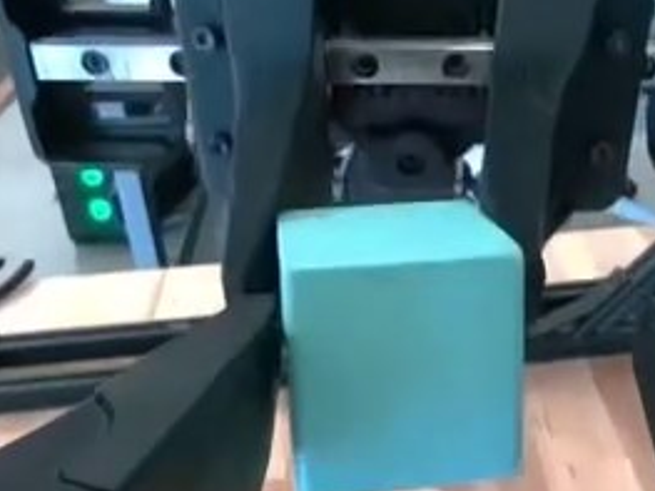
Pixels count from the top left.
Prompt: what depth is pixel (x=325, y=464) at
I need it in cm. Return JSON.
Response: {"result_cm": 11.0}

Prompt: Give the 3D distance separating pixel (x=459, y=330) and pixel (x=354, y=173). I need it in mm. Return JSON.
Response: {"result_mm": 95}

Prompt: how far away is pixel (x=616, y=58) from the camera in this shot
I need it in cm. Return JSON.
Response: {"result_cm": 16.1}

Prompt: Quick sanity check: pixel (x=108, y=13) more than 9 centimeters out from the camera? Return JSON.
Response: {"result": true}

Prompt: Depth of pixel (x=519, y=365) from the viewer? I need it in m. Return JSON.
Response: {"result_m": 0.107}

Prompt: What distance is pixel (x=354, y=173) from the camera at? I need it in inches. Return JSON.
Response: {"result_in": 7.7}

